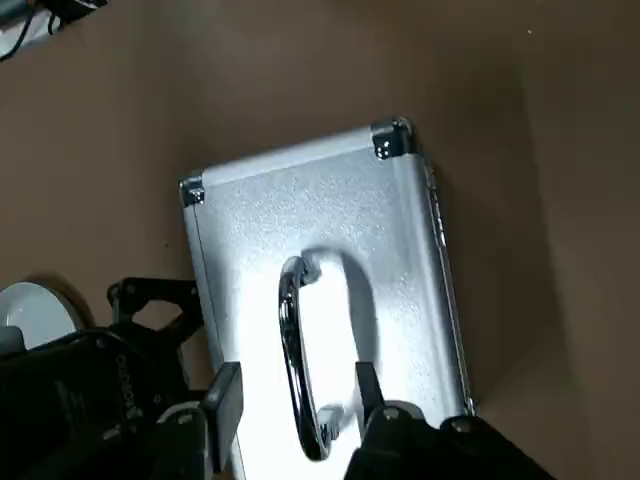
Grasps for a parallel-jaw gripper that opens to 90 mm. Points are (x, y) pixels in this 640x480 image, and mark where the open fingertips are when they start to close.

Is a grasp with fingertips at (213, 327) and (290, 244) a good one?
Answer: No

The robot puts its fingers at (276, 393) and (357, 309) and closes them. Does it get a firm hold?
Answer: Yes

